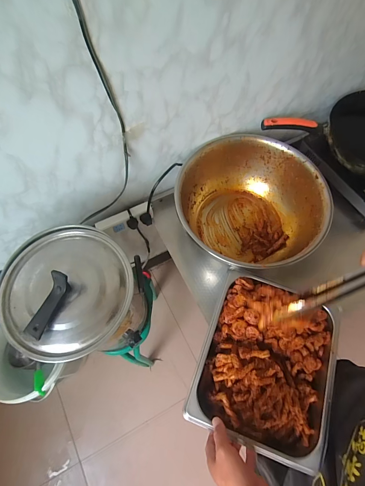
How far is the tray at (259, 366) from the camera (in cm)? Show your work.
Edge pixels: (295, 293), (242, 443)
Physical size ~ 33.8 cm
Size in pixels = sqrt((295 - 242)**2 + (443 - 293)**2) = 159 px
Focal length ~ 270 px
Distance = focal length * physical size / size in pixels = 270 * 33.8 / 159 = 57.4 cm
